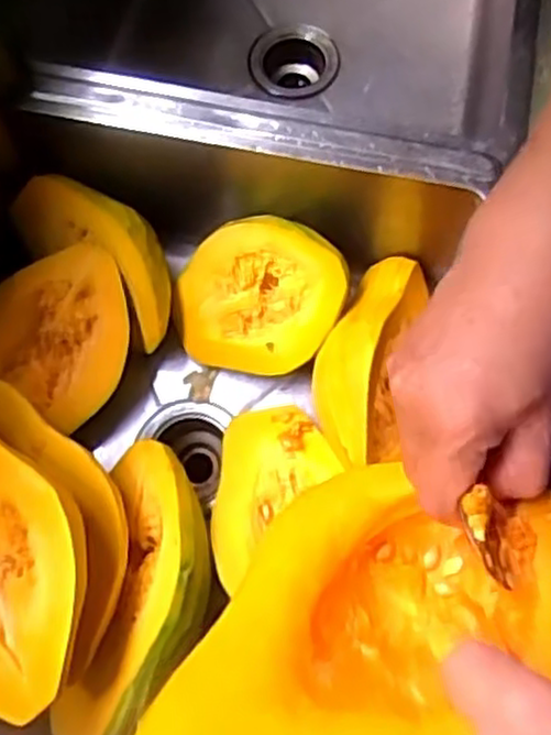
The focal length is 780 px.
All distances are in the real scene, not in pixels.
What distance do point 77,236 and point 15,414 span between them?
0.195m

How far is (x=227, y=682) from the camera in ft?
1.055

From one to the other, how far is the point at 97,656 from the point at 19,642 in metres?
0.090

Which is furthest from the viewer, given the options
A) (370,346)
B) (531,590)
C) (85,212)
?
(85,212)

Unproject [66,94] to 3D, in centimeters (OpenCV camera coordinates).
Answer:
(-19.1, -24.9, 67.9)

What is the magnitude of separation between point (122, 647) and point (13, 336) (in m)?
0.306

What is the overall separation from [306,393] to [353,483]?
43.8cm

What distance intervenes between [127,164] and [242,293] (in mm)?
172

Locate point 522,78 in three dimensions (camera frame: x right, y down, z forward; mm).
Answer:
(225, -261, 664)

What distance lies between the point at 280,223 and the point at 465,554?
1.340 feet

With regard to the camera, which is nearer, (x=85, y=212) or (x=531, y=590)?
(x=531, y=590)

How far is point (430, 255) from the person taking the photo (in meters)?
0.787

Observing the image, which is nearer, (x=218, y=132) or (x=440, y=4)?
(x=218, y=132)

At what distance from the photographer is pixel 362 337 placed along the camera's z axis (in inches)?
27.70

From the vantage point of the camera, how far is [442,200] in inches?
25.93

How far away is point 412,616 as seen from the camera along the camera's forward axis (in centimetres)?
40.0

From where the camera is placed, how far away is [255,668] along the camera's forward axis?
32.8 cm

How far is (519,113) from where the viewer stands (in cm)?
65.9

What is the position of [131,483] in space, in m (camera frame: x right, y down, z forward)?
(-0.129, 0.098, 0.738)

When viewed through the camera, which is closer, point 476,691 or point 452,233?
point 476,691

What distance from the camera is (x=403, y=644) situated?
379mm

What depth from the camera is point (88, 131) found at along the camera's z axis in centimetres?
67.8

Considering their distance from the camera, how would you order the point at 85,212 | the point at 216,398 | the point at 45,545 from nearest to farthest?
1. the point at 45,545
2. the point at 85,212
3. the point at 216,398
